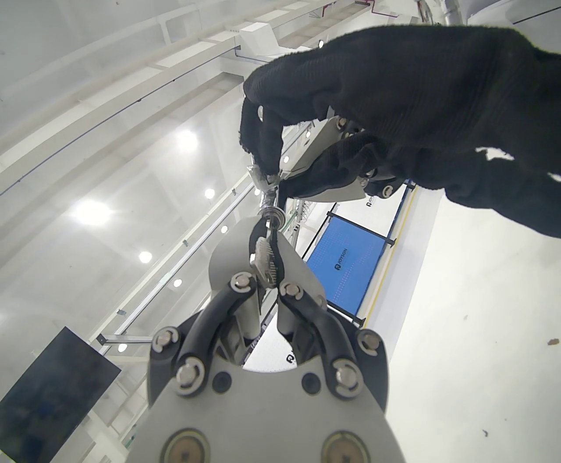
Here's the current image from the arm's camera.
**Question:** the spot at (185, 356) vs the spot at (282, 79), which is further away
A: the spot at (282, 79) B: the spot at (185, 356)
**Answer:** A

**Question:** What is the distance between the camera and the spot at (100, 158)?
A: 262 cm B: 970 cm C: 505 cm
**Answer:** A

**Question:** Measure the straight-line distance from the spot at (185, 356) to the spot at (197, 267).
A: 479 cm B: 1335 cm C: 287 cm D: 799 cm
**Answer:** A

**Question:** Estimate the extra distance from the camera to the spot at (178, 226) compared with the spot at (250, 301).
A: 277 cm B: 196 cm C: 550 cm D: 390 cm
**Answer:** D

